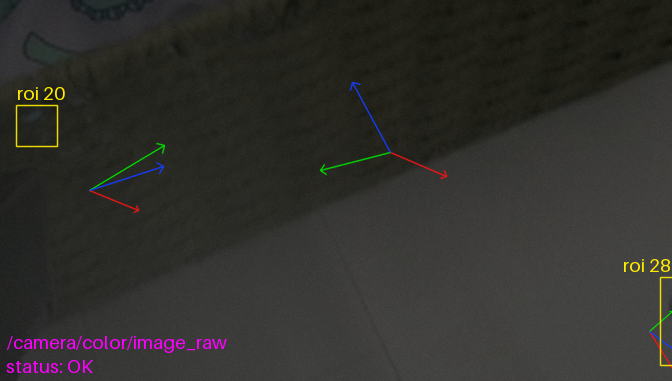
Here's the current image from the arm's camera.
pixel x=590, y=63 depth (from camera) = 22.9 centimetres
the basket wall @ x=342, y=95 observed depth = 18.0 centimetres
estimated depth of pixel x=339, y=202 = 23.9 centimetres
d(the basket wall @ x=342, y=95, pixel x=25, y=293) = 11.4 centimetres
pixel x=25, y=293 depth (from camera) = 8.1 centimetres
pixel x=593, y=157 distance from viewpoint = 24.5 centimetres
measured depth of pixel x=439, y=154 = 24.2 centimetres
